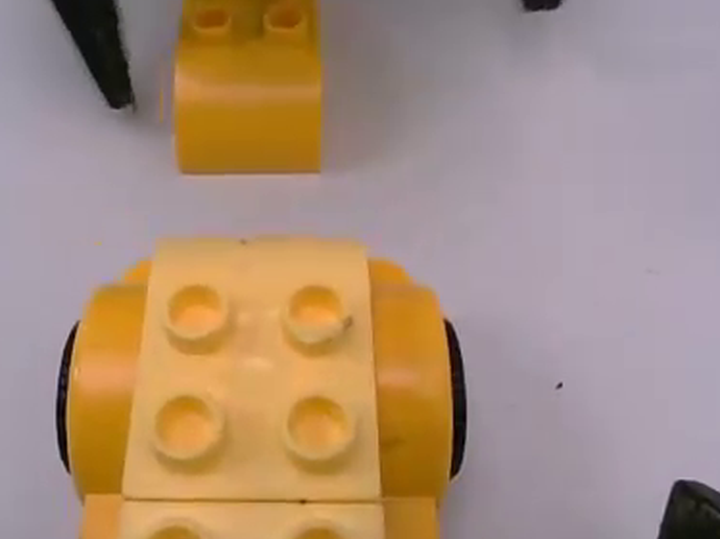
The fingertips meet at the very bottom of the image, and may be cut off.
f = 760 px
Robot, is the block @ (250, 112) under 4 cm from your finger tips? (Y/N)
N
